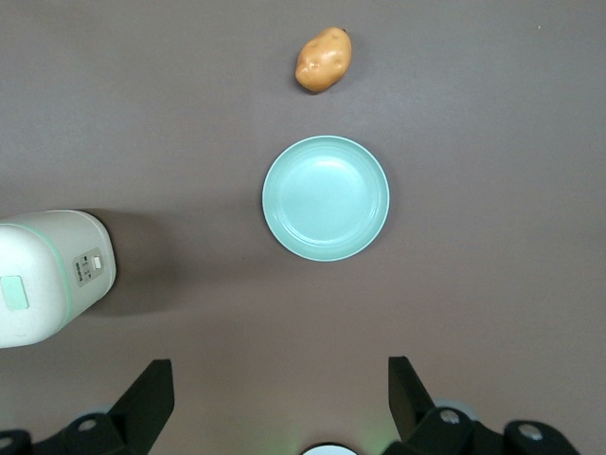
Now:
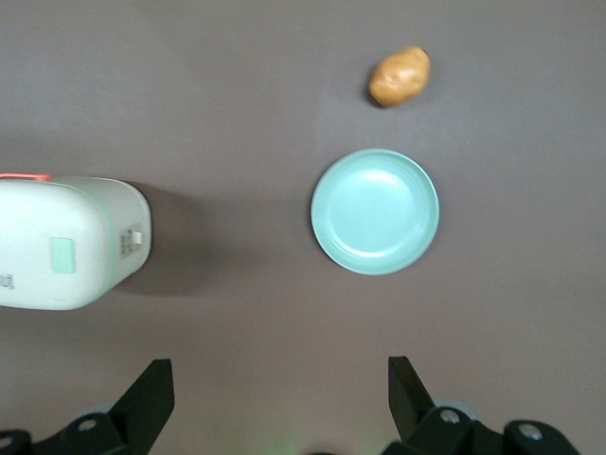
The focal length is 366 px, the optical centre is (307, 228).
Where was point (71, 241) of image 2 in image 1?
[19, 277]
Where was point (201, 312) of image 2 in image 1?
[178, 324]
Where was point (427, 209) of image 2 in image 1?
[378, 187]
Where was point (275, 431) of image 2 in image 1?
[272, 428]
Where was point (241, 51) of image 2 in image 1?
[166, 62]
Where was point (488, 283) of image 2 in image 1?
[454, 250]
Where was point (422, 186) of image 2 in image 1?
[368, 164]
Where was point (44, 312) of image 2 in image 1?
[29, 348]
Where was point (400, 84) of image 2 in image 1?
[322, 68]
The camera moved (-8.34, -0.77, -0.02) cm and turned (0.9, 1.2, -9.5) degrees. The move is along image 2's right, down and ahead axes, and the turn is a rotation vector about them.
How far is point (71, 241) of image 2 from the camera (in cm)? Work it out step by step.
In image 1: (19, 277)
Lens distortion: small
Without the rotation = (19, 277) rotated by (-0.9, -1.2, 9.5) degrees = (1, 234)
Parallax in x = 1 - 71 = -70 px
Pixels from centre = 1 - 307 = -306 px
Depth = (focal length * move right - pixels from centre * move ahead) / parallax = (366 * (-8.34) - (-306) * (-0.02)) / (-70) = (-3052.44 - 6.12) / (-70) = -3058.56 / (-70) = 43.7 cm
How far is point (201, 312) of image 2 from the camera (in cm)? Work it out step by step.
In image 1: (178, 324)
Lens distortion: small
Without the rotation = (178, 324) rotated by (-0.9, -1.2, 9.5) degrees = (154, 307)
Parallax in x = 154 - 201 = -47 px
Pixels from centre = 154 - 307 = -153 px
Depth = (focal length * move right - pixels from centre * move ahead) / parallax = (366 * (-8.34) - (-153) * (-0.02)) / (-47) = (-3052.44 - 3.06) / (-47) = -3055.5 / (-47) = 65.0 cm
